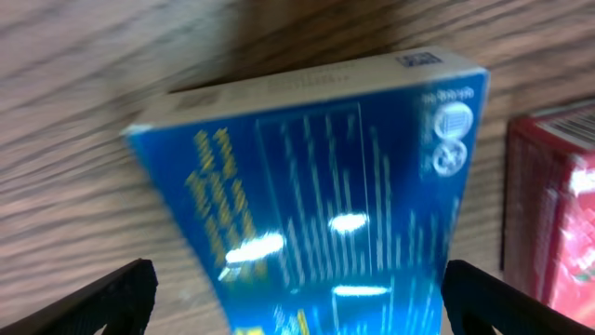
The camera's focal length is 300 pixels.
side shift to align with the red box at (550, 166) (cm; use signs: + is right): +7.6
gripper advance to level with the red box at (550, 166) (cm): 1.0
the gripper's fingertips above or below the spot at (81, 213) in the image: below
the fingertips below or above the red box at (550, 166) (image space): below
